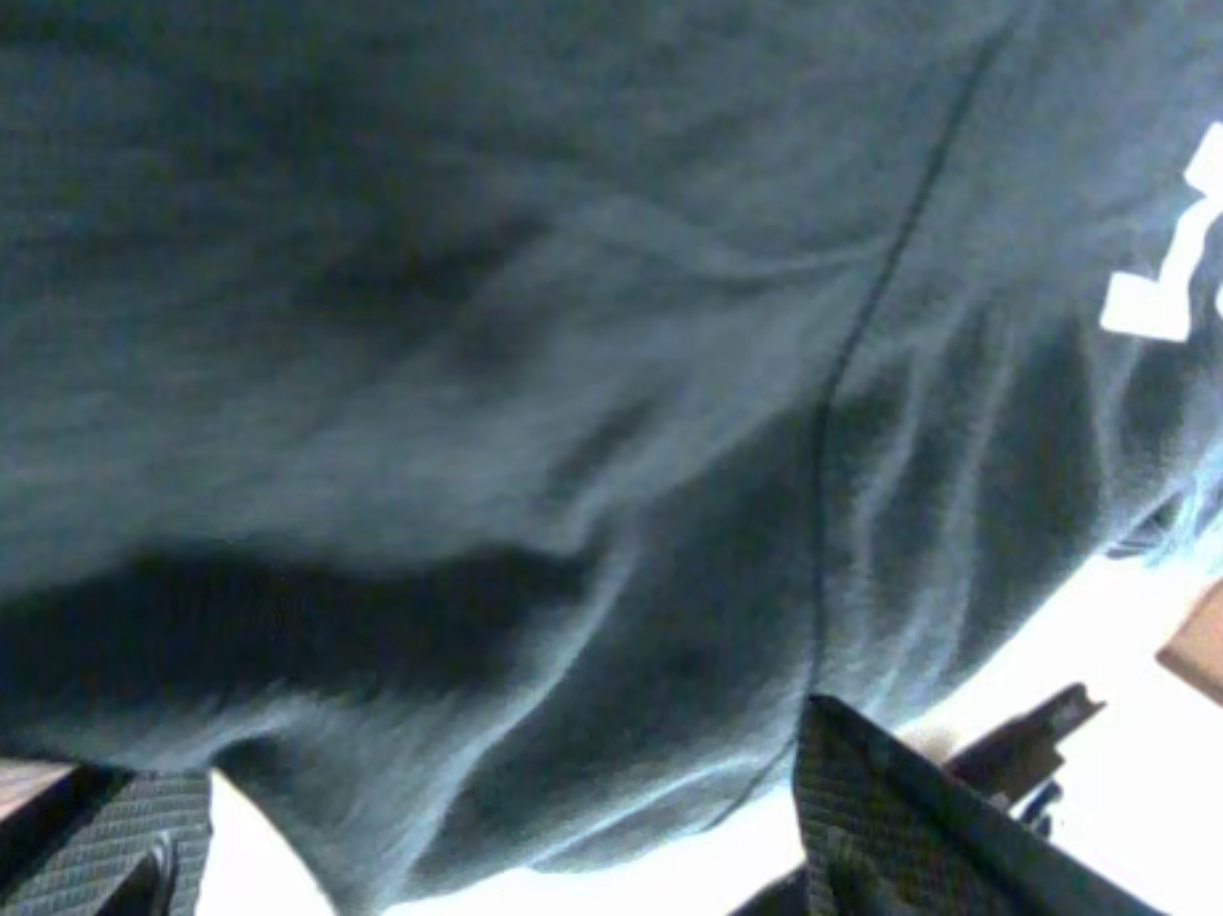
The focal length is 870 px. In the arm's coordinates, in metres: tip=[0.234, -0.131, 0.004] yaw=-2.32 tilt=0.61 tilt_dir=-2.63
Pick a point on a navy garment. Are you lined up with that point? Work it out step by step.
Navy garment: pixel (393, 375)
Where the gripper would land if lowered vertically: (463, 696)
Error right in the image ≈ -0.001 m
Error up in the image ≈ 0.039 m
Image right, in the arm's axes = (cos(yaw), sin(yaw)) = (cos(-2.32), sin(-2.32)) = (-0.681, -0.732)
Image up, in the arm's axes = (-sin(yaw), cos(yaw)) = (0.732, -0.681)
Move = error right × image right + error up × image up = -0.001 × (-0.681, -0.732) + 0.039 × (0.732, -0.681) = (0.029, -0.026) m
New position = tip + move = (0.234, -0.131) + (0.029, -0.026) = (0.263, -0.157) m
Length of the move = √(0.029² + (-0.026)²) = 0.039 m
Lined up (within 0.02 m)? 0.039 ≥ 0.02, so no
